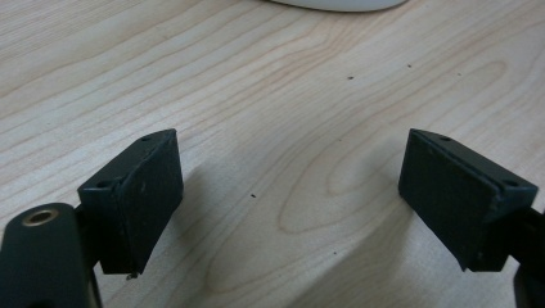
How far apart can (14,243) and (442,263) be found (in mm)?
115

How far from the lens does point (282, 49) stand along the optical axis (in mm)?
130

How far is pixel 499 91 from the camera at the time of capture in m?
0.121

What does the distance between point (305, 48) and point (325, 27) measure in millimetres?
17

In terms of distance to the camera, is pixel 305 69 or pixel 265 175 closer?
pixel 265 175

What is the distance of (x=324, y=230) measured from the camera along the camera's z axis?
3.82 inches

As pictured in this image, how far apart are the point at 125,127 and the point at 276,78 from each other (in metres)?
0.067

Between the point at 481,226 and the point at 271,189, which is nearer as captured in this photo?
the point at 481,226

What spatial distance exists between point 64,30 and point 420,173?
168 mm

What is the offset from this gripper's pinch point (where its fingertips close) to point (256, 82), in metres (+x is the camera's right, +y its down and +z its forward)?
(-0.017, -0.033, 0.011)

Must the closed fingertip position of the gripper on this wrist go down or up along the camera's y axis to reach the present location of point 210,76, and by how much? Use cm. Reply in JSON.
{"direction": "up", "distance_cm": 3.7}

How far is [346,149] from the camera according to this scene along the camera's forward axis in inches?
4.30

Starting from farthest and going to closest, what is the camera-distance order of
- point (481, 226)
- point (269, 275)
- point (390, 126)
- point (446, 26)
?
point (446, 26)
point (390, 126)
point (269, 275)
point (481, 226)

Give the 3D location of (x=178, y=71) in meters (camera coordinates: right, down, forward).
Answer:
(-0.042, -0.037, 0.125)

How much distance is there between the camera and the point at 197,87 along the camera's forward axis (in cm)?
12.1

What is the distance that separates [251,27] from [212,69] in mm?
31

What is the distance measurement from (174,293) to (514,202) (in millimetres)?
96

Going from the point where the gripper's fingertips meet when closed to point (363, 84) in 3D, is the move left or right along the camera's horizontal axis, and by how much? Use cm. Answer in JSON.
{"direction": "right", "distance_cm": 3.0}

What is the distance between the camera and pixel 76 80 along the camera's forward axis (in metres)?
0.122

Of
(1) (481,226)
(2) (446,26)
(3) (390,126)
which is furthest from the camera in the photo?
(2) (446,26)

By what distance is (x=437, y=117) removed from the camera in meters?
0.116

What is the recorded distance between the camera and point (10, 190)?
0.334ft

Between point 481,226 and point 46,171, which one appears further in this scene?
point 46,171

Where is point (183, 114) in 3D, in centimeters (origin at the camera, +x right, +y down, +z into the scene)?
(-3.7, -1.6, 11.6)

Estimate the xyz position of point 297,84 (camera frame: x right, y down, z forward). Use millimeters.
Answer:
(11, -31, 122)

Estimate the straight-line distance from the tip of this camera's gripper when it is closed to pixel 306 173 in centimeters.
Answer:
0.9

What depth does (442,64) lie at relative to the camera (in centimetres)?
12.8
